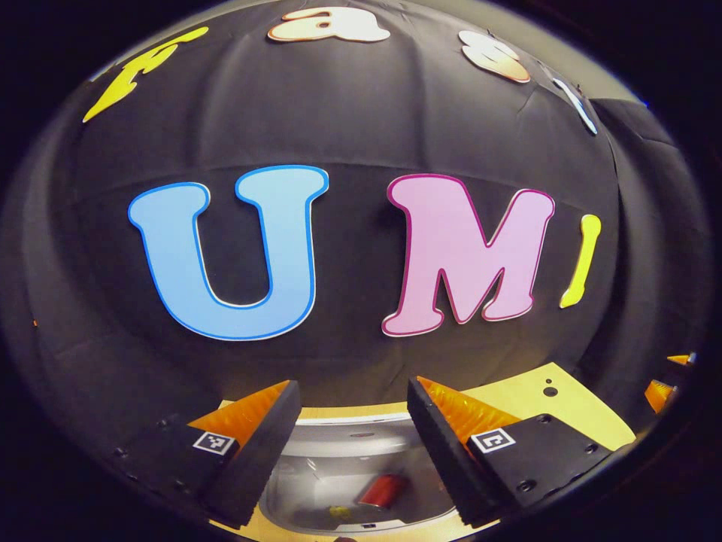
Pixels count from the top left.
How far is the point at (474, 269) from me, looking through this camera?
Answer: 40.0 centimetres.
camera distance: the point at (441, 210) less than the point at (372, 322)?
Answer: Yes.
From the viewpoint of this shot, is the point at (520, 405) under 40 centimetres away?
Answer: No.
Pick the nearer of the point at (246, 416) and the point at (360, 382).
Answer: The point at (246, 416).
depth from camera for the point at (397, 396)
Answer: 55.2 centimetres.
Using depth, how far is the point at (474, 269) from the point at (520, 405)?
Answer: 54.8 centimetres.
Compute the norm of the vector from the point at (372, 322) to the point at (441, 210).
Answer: 24.5 centimetres.
